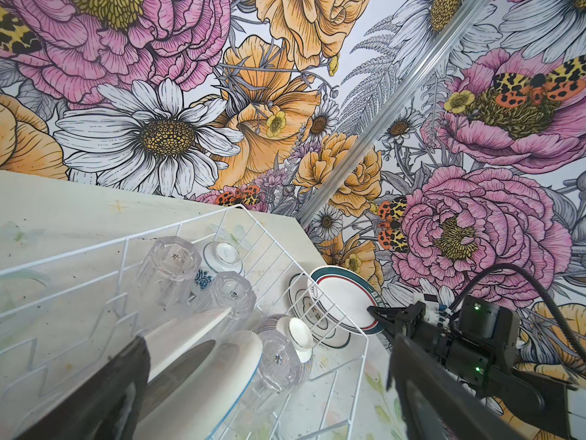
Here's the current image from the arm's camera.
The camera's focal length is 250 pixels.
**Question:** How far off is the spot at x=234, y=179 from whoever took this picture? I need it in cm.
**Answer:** 65.3

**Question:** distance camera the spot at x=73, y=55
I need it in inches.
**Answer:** 12.7

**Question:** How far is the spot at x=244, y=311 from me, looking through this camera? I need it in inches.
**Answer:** 12.4

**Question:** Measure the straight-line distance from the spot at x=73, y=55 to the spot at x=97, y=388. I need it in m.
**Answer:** 0.456

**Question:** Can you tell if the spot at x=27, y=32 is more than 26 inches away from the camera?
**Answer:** no

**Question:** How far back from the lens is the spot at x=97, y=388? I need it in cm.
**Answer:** 6.4

